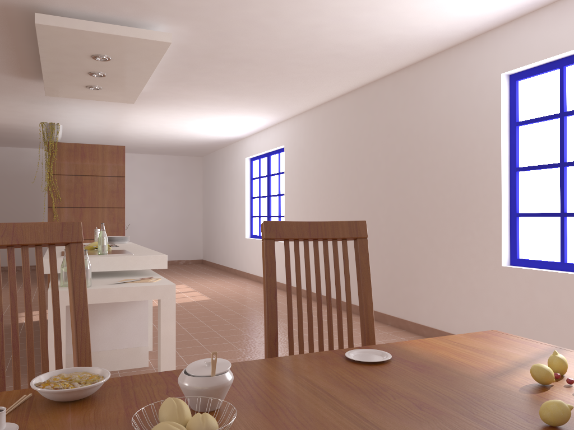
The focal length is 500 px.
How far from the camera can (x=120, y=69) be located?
14.1 ft

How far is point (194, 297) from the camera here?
22.0 ft

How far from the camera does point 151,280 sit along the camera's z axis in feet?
11.0

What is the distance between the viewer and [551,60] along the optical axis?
3.39 m

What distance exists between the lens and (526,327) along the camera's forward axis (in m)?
3.50

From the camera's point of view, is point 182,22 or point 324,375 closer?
point 324,375

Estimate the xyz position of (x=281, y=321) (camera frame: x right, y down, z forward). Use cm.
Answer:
(-6, 110, 511)

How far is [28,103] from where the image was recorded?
6.17 metres

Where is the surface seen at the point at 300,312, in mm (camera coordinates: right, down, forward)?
(39, 290, 1471)

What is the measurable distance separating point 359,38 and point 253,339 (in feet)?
8.78

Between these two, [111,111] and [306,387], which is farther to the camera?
[111,111]

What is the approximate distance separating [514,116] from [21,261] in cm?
968

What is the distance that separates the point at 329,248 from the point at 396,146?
1.72 m

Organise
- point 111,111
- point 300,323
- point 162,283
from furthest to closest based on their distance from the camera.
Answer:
point 111,111 > point 162,283 > point 300,323

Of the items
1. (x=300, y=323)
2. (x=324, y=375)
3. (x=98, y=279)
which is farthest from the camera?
(x=98, y=279)

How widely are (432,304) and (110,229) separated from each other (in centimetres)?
407

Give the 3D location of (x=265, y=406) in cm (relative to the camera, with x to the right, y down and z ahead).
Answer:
(-4, 34, 87)

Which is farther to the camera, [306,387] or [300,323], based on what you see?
[300,323]

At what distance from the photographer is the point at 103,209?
6.29 m

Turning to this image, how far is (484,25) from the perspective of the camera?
145 inches

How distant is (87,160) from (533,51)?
5.06 m

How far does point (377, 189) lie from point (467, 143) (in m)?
1.30

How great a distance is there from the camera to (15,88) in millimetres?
5456
